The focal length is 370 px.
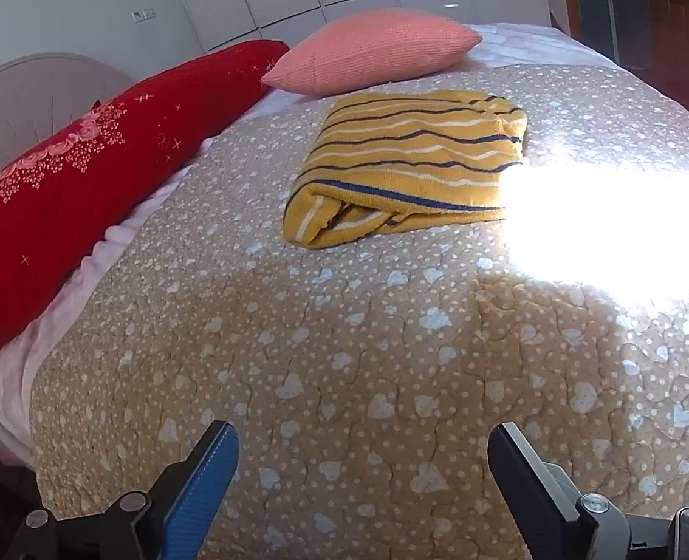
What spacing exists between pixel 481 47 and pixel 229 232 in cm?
85.2

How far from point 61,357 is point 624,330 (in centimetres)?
54.2

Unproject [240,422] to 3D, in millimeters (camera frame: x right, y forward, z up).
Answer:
(-67, 219, -89)

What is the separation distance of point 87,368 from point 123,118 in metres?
0.519

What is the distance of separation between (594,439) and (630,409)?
0.093 ft

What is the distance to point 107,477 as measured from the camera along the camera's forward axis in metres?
0.234

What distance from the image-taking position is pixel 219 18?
1.948 meters

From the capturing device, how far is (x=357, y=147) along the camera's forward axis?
323mm

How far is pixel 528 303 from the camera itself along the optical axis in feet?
0.704

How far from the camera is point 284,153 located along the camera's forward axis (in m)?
0.562

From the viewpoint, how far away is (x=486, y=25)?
1.065m

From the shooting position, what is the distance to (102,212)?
0.565 m

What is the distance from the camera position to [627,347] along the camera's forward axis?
0.171 m

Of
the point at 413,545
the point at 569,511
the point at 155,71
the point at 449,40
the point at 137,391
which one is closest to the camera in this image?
the point at 569,511

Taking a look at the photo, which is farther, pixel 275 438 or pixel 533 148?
pixel 533 148

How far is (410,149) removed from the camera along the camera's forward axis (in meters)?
0.301

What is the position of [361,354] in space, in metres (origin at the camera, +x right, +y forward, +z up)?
(0.011, 0.228, -0.046)

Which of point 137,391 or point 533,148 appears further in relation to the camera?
point 533,148

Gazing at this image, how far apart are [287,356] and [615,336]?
0.696ft

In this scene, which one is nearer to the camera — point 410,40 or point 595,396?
point 595,396

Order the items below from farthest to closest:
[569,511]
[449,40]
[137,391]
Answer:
[449,40] → [137,391] → [569,511]

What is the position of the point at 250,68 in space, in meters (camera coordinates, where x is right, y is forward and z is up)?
(-0.284, 0.959, 0.636)

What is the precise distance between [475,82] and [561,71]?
0.186 meters
